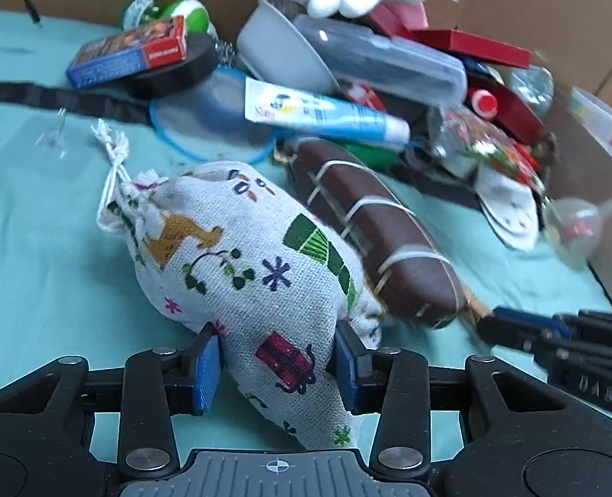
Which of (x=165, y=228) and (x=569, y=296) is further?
(x=569, y=296)

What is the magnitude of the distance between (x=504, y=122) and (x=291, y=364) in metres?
0.374

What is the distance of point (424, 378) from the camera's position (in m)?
0.092

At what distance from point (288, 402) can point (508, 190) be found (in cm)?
39.7

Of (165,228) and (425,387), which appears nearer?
(425,387)

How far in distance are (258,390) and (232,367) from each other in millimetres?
12

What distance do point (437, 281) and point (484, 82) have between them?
27.1cm

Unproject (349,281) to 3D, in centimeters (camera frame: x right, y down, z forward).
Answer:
(1.5, 1.2, 15.2)

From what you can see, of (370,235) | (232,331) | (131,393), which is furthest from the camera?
(370,235)

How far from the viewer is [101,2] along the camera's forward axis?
34.5cm

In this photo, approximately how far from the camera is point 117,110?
278mm

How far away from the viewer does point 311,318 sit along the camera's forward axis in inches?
5.36

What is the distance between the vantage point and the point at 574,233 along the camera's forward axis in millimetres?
451

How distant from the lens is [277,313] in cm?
13.6

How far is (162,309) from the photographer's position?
0.501ft

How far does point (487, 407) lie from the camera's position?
7.7cm

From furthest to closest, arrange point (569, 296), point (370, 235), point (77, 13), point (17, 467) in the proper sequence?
point (569, 296) > point (77, 13) > point (370, 235) > point (17, 467)

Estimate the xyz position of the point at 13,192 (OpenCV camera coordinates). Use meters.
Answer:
(-0.156, -0.029, 0.191)

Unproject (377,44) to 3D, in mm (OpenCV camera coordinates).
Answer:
(61, -165, 321)

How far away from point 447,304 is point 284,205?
10.6 cm

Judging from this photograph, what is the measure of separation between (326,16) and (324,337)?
0.916ft

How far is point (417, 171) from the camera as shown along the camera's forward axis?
417 mm
